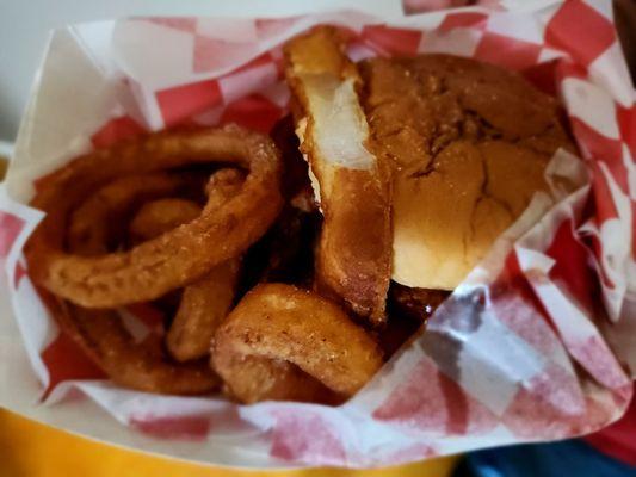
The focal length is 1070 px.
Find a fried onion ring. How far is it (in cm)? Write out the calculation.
Position in the image: (343, 173)
Endpoints: (314, 30), (371, 323)
Size in the image = sqrt((371 - 314)^2 + (323 - 30)^2) = 298 px
True size: about 10.0 cm
Distance = focal length * true size / size in the image = 1070 * 10.0 / 298 = 35.9 cm
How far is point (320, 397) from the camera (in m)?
0.394
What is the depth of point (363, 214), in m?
0.347
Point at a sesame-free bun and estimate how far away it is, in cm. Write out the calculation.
Position in the image: (455, 158)
Endpoints: (445, 289), (464, 60)
Size in the image = sqrt((464 - 445)^2 + (289 - 60)^2) = 230 px
True size: about 8.0 cm
Distance = focal length * true size / size in the image = 1070 * 8.0 / 230 = 37.2 cm
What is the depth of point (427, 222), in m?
0.356
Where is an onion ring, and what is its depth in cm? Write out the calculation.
Position in the image: (168, 247)
Endpoints: (30, 271), (281, 166)
Size in the image = sqrt((281 - 30)^2 + (271 - 166)^2) = 272 px
True size: about 9.9 cm
Distance = focal length * true size / size in the image = 1070 * 9.9 / 272 = 38.9 cm
